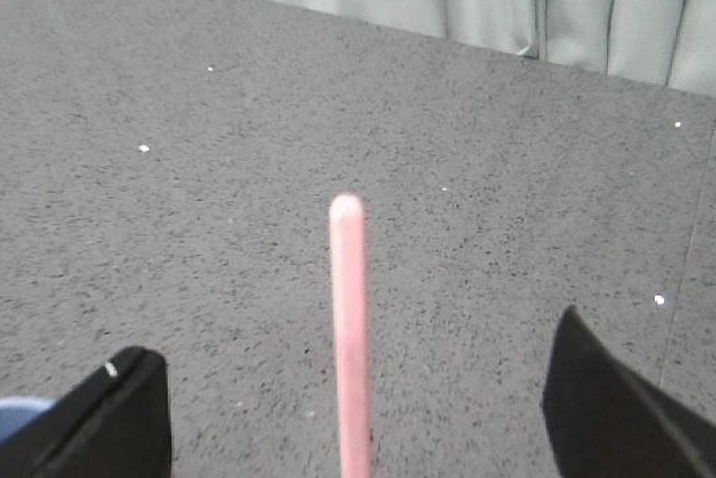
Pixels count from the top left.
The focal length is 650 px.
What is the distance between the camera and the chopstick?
156 mm
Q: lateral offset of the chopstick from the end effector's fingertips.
left by 1 mm
